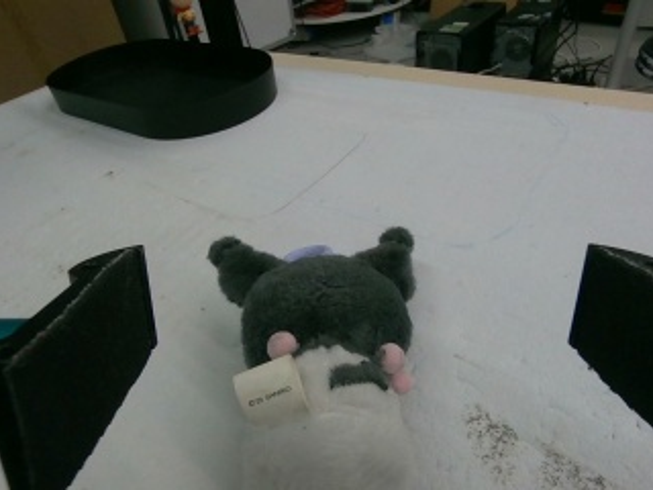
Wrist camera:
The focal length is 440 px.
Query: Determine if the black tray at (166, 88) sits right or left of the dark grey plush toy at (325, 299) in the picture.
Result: left
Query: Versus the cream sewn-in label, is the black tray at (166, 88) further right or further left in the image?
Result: left
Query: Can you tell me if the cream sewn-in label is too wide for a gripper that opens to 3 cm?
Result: no
